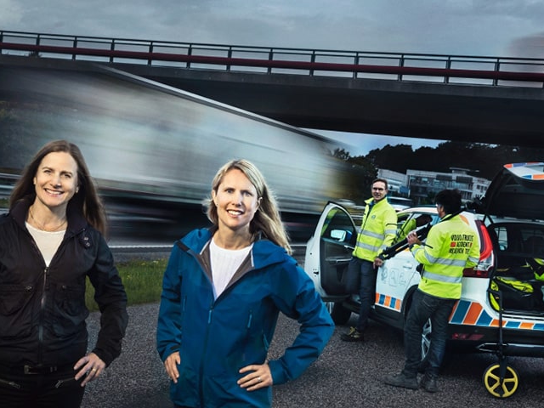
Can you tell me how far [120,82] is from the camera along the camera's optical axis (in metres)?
13.0

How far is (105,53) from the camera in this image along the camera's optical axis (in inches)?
732

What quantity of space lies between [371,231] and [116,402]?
3.53 metres

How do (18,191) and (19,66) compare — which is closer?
(18,191)

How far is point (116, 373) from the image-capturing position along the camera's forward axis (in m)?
5.20

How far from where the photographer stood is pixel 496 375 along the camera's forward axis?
5547 millimetres

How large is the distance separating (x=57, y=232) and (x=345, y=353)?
4.56m

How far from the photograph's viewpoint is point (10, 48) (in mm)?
16972

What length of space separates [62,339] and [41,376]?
164 mm

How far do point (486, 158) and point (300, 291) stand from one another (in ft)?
63.4

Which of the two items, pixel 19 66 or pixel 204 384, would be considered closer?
pixel 204 384

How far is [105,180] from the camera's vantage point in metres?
12.7

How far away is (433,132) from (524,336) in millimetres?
16584

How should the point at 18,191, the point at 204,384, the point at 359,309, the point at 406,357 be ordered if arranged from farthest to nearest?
1. the point at 359,309
2. the point at 406,357
3. the point at 18,191
4. the point at 204,384

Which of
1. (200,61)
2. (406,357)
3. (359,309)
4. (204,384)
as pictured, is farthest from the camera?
(200,61)

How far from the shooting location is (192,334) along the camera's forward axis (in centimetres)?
236

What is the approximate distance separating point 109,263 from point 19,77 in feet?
40.2

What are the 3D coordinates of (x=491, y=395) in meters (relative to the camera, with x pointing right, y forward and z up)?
(1.91, 5.52, -1.66)

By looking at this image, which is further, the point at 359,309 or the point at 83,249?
the point at 359,309

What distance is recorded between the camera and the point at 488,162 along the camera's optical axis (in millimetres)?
19645

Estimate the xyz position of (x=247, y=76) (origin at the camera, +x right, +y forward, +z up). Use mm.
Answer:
(-737, 19514, 3902)

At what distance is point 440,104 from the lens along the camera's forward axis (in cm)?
1934

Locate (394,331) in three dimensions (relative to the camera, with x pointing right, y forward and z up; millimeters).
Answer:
(1511, 7836, -1572)
